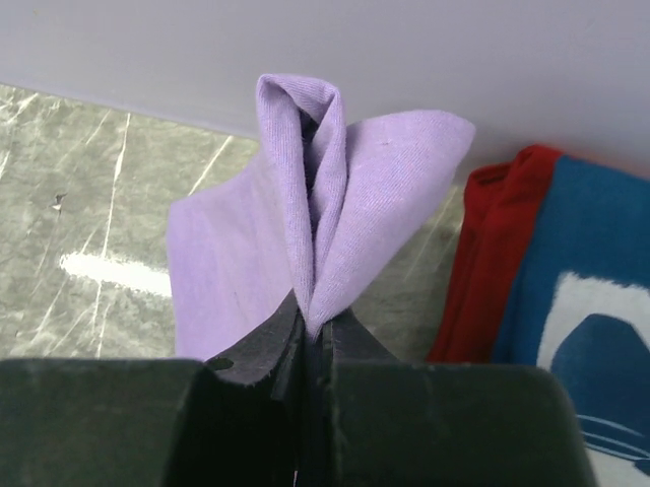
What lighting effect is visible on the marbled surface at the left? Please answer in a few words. A bright white reflection
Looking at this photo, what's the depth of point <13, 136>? The camera is 0.338 metres from point <13, 136>.
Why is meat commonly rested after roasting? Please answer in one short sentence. Resting helps the meat retain its juices when it is sliced.
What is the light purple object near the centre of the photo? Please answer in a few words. A piece of folded fabric
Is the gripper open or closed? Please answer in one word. Closed
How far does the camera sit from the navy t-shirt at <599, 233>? I'd estimate 0.242 metres.
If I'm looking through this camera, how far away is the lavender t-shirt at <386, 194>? The lavender t-shirt at <386, 194> sits about 0.107 metres away.
